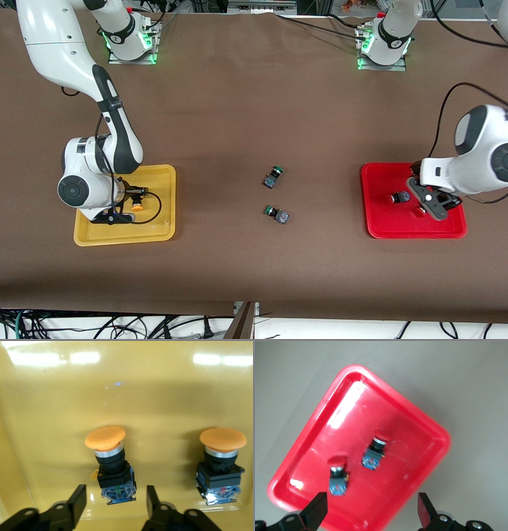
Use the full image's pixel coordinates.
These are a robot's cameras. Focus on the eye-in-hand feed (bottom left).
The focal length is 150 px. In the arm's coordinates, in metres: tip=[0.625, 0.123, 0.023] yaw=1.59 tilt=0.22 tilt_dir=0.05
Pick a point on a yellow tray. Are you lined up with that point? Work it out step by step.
Yellow tray: pixel (138, 392)
Going straight down, the gripper lands at: (117, 492)
Error right in the image: about 0.023 m
Error up in the image: about 0.102 m
Image right, in the arm's axes = (cos(yaw), sin(yaw)) = (cos(1.59), sin(1.59)) = (-0.019, 1.000)
Image up, in the arm's axes = (-sin(yaw), cos(yaw)) = (-1.000, -0.019)
Move = error right * image right + error up * image up = 0.023 * (-0.019, 1.000) + 0.102 * (-1.000, -0.019) = (-0.102, 0.021) m
Goal = tip + move = (0.625, 0.123) + (-0.102, 0.021) = (0.523, 0.144) m
Length of the move = sqrt((-0.102)^2 + 0.021^2) = 0.104 m
Lined up (within 0.02 m)? 0.104 >= 0.02, so no
